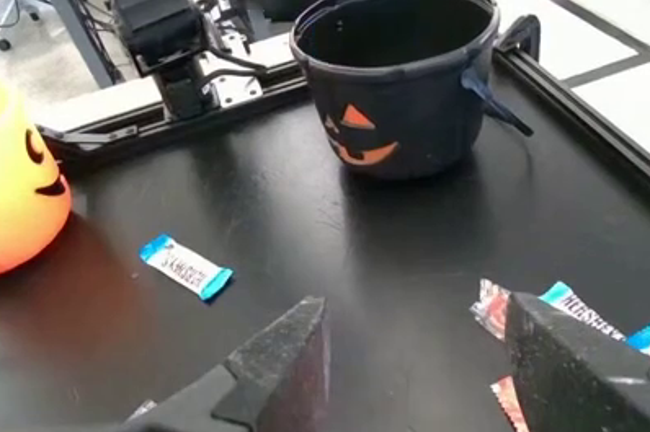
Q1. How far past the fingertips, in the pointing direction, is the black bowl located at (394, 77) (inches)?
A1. 12.4 in.

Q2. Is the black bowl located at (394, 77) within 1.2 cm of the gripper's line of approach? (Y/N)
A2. N.

